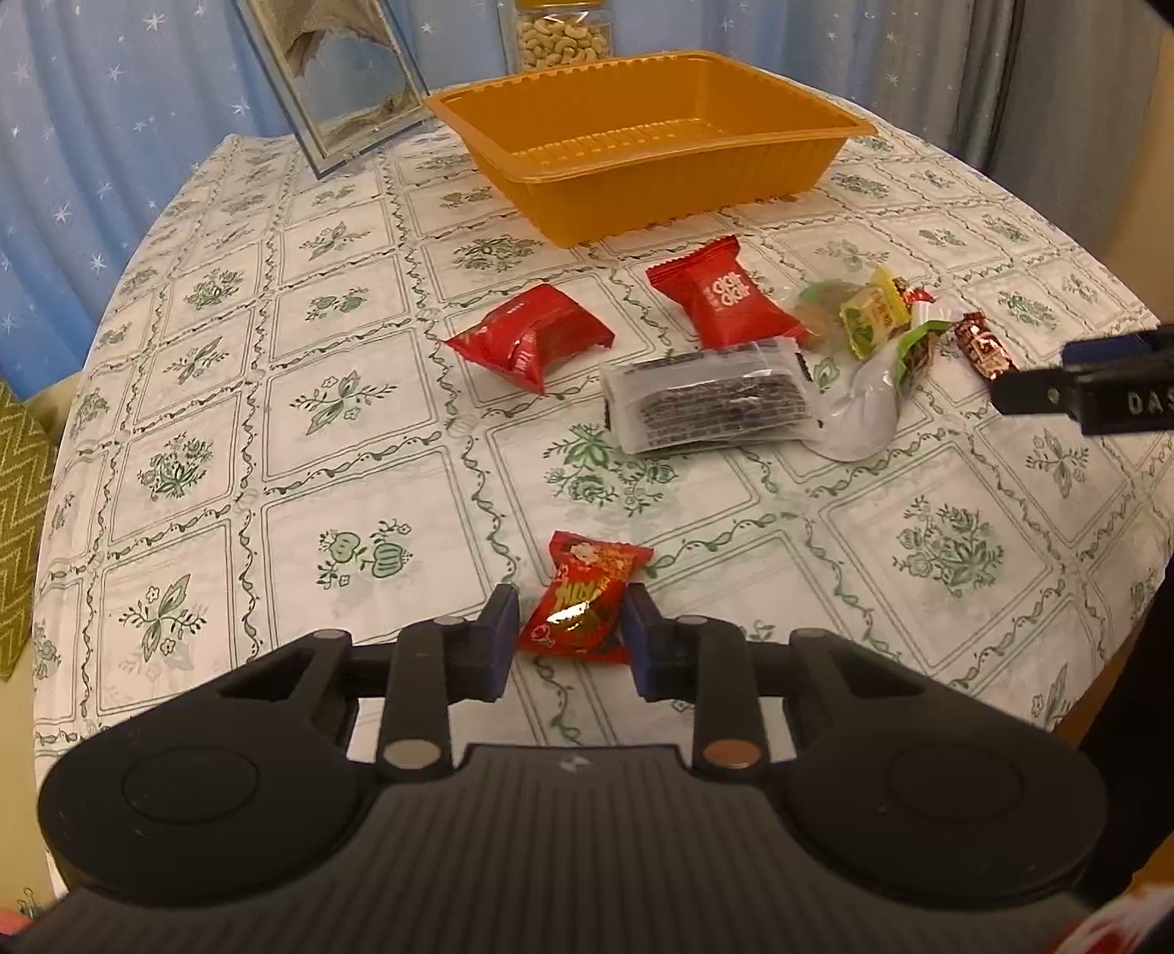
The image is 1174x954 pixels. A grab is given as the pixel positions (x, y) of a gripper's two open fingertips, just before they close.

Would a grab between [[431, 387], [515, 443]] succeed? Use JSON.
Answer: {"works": false, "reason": "slips"}

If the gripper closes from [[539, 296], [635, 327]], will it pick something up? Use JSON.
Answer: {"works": false, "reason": "slips"}

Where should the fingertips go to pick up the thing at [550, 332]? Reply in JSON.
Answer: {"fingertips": [[448, 403], [616, 316]]}

